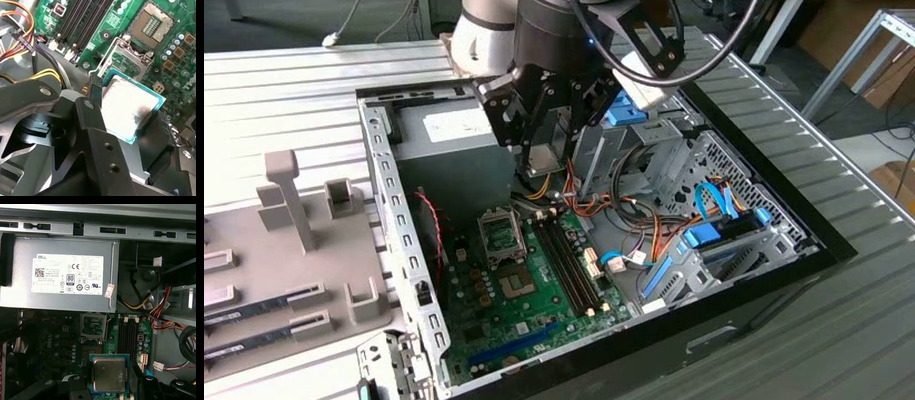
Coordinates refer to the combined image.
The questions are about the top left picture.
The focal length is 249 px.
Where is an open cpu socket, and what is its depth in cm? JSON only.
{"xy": [153, 21], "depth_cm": 27.9}
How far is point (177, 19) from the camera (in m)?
0.28
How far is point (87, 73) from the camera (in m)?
0.32
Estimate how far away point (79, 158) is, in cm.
9.1
